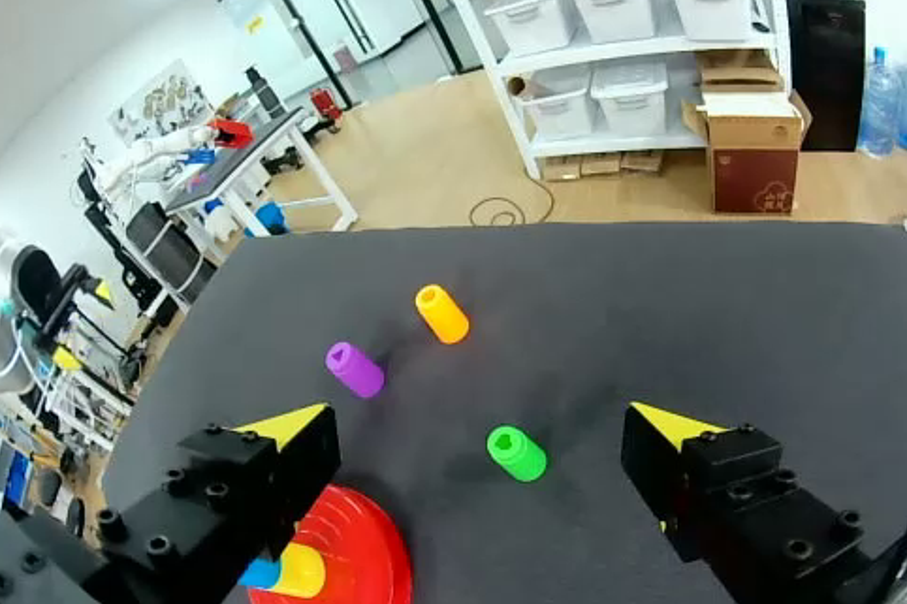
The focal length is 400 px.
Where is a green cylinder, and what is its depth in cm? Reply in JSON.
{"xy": [509, 445], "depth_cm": 24.4}
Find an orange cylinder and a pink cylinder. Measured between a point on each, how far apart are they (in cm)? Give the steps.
Orange cylinder: pixel (443, 313), depth ≈ 35.7 cm
Pink cylinder: pixel (362, 377), depth ≈ 35.3 cm
Offset across the image ≈ 10.0 cm
Depth offset = 35.7 − 35.3 = 0.4 cm
Distance = √(offset across the image² + depth offset²) = √(10.0² + 0.4²) = 10.0 cm
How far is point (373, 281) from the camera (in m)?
0.489
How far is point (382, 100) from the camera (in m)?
3.686
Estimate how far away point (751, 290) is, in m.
0.288
